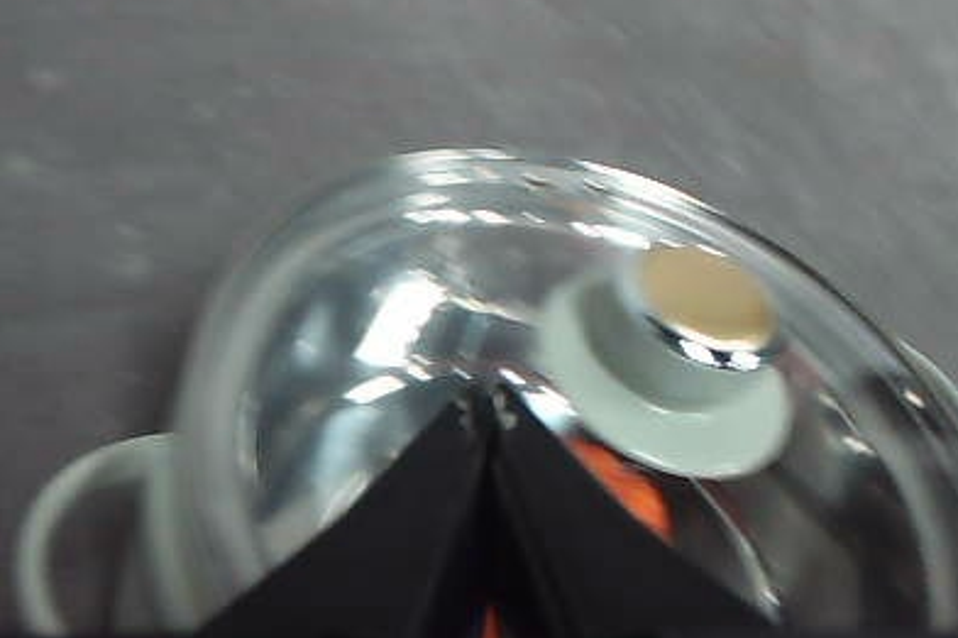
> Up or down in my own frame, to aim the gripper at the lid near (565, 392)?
down
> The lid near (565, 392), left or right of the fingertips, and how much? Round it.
2 centimeters right
